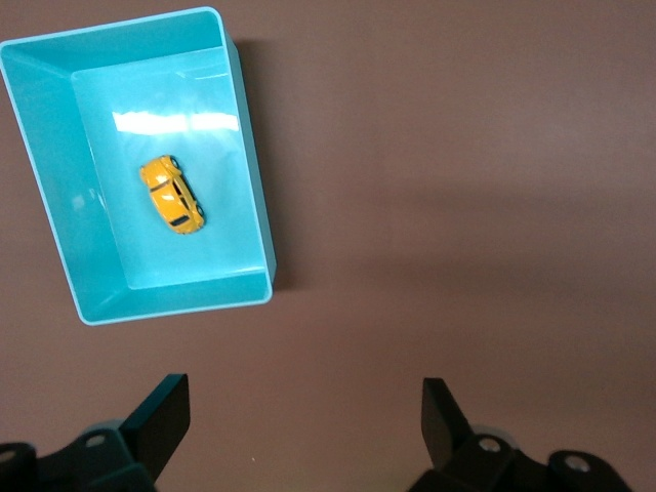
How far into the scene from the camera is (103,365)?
1.984ft

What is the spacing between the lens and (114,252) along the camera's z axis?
0.549 m

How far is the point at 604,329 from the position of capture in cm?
57.8

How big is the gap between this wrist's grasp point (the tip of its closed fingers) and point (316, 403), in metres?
0.483

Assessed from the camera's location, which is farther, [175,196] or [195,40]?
[175,196]

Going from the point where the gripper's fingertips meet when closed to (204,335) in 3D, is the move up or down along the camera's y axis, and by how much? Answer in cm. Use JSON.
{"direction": "down", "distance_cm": 6.5}

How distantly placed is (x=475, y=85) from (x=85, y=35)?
0.451 meters

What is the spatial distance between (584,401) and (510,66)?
0.504 m

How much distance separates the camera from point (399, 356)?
1.945ft

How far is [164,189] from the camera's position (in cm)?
50.8

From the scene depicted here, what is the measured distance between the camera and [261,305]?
22.76 inches

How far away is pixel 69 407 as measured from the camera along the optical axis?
62.4cm

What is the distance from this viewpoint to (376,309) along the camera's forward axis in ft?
1.891

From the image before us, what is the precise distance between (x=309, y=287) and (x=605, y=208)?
1.384ft

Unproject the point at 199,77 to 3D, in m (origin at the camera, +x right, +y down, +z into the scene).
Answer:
(-0.169, -0.222, 0.506)

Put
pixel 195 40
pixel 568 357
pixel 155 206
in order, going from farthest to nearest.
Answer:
pixel 568 357
pixel 155 206
pixel 195 40

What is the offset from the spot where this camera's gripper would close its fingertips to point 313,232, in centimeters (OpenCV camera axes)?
(-1.5, -8.7, 38.7)

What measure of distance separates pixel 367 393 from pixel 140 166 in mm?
457

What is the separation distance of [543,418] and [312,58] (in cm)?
62.7

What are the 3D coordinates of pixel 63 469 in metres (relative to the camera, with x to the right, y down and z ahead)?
(-0.068, 0.056, 0.100)

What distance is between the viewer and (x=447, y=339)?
0.586 m

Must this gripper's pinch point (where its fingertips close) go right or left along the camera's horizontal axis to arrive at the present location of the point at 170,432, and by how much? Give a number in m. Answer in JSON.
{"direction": "left", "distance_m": 0.045}

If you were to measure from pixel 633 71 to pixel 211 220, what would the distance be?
1.902 ft

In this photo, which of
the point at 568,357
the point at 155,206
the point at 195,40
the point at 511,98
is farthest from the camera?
the point at 568,357

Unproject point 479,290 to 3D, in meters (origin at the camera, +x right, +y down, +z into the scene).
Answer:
(0.212, 0.058, 0.567)

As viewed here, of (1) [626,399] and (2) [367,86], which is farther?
(1) [626,399]
